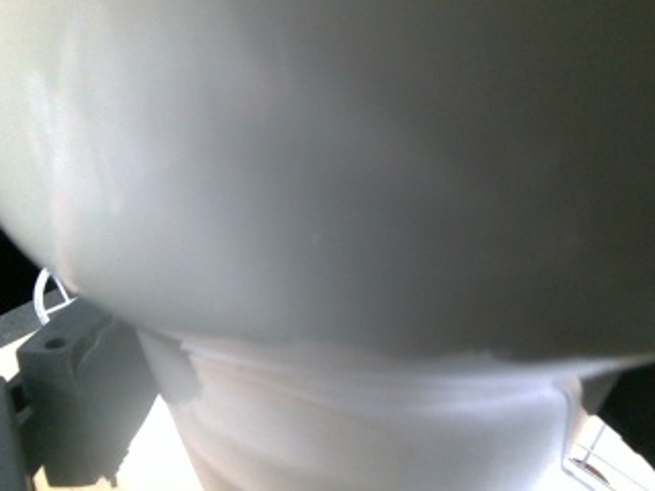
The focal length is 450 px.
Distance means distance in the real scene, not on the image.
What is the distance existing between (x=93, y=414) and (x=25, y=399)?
1.0 cm

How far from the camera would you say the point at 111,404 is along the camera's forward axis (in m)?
0.07

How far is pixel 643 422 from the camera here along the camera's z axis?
7.4 cm

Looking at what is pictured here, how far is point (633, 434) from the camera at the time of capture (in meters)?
0.07

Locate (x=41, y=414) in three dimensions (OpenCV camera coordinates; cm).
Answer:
(-4.4, 2.6, 6.7)

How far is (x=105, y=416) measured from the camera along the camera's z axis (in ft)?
0.23

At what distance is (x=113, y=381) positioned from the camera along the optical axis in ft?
0.24

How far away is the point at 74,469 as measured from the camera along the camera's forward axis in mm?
70

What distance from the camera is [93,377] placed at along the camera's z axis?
68 mm

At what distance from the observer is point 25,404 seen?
0.07m

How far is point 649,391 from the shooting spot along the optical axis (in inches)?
2.85

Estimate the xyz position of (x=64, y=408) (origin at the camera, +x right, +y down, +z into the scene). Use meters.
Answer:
(-0.040, 0.025, 0.066)

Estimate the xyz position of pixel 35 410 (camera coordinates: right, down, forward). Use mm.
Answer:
(-44, 25, 66)
